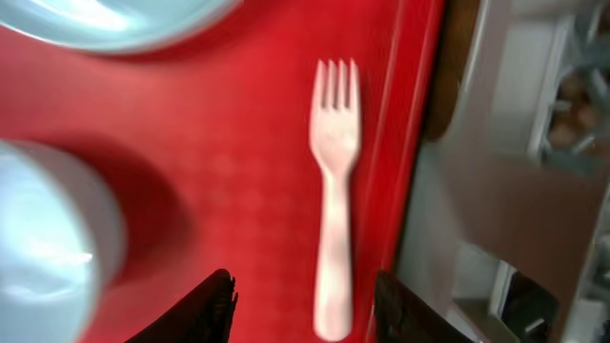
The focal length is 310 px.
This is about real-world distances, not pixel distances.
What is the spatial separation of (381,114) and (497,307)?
0.101 m

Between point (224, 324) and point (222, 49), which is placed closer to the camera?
point (224, 324)

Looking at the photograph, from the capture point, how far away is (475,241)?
0.408ft

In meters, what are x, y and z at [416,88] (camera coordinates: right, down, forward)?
(0.057, -0.041, 0.154)

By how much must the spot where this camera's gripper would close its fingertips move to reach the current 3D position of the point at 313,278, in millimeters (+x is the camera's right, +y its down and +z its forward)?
(7, 28, 86)

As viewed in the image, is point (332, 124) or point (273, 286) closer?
point (332, 124)

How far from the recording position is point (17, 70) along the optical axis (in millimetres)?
159

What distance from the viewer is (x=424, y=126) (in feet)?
0.533

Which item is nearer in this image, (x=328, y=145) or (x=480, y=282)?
(x=480, y=282)

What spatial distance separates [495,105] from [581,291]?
0.220 ft

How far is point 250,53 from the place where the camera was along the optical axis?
0.525 feet

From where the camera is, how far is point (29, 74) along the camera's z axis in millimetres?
160

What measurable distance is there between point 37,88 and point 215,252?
12.8 centimetres

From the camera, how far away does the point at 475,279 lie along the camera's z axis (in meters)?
0.126

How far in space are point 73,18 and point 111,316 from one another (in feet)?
0.542

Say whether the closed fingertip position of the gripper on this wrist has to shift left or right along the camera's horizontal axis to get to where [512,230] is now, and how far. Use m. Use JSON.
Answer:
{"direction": "right", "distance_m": 0.075}

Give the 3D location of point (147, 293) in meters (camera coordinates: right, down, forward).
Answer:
(-0.091, 0.073, 0.181)

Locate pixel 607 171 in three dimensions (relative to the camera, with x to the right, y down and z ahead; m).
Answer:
(0.080, 0.000, 0.080)

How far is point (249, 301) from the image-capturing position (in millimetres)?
183

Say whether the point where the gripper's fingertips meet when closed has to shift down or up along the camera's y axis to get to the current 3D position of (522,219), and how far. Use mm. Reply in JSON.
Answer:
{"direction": "up", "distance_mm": 18}

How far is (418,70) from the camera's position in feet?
0.500

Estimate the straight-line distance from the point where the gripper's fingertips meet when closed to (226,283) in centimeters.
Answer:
2.3

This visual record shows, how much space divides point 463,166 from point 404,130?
0.036m

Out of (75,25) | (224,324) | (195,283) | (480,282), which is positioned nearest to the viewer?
(224,324)

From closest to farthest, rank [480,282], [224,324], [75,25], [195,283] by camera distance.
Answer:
[224,324] < [480,282] < [75,25] < [195,283]

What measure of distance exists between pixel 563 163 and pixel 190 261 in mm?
176

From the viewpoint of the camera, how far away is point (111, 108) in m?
0.163
